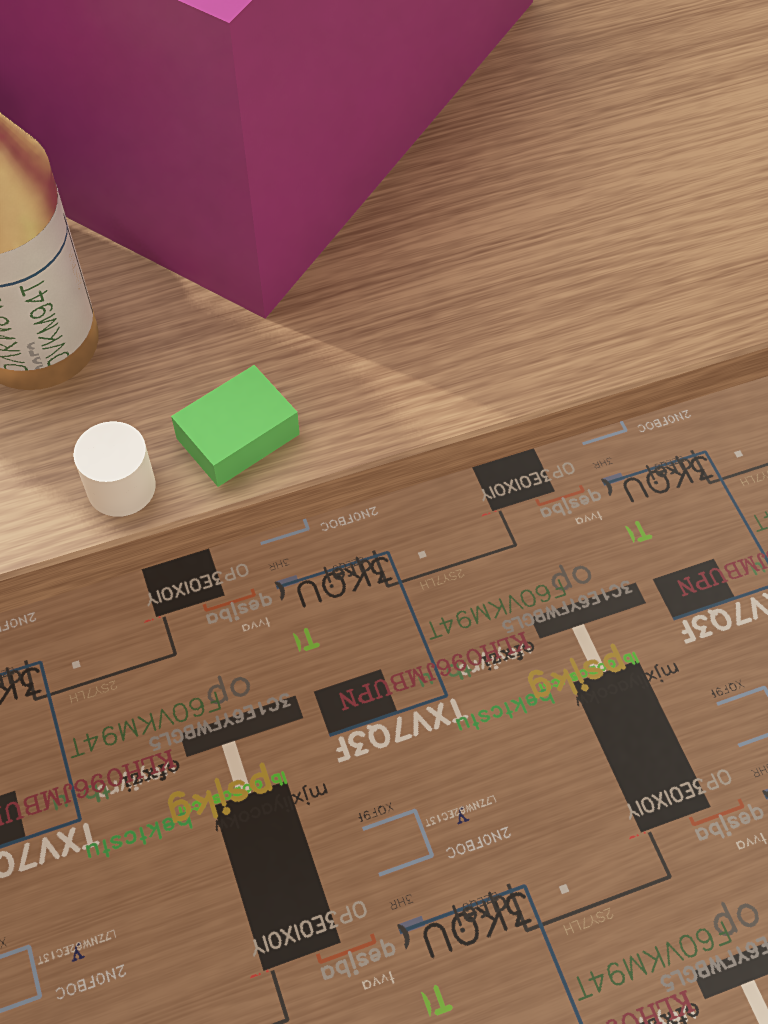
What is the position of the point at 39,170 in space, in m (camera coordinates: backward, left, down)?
(-0.525, 0.135, -0.134)

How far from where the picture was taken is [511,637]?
1.40 metres

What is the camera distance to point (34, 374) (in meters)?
0.60

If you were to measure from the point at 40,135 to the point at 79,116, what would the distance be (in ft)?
0.13

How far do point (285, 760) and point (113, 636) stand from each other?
0.23 m

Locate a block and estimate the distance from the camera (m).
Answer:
(236, 425), 0.577 m

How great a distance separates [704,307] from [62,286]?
0.29 m

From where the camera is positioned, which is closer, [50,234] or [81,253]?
[50,234]

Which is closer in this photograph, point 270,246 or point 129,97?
point 129,97

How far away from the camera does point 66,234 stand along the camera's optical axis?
559 mm

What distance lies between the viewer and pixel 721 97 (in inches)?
27.65

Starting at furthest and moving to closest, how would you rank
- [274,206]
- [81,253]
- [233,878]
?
[233,878] → [81,253] → [274,206]

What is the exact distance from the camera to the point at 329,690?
137.4 centimetres

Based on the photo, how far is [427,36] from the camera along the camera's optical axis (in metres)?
0.64

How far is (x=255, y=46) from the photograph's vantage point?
1.657 feet

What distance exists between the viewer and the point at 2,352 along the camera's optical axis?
0.58 m

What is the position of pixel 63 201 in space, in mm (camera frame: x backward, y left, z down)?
(-650, 155, -151)

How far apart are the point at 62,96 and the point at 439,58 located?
0.628 ft
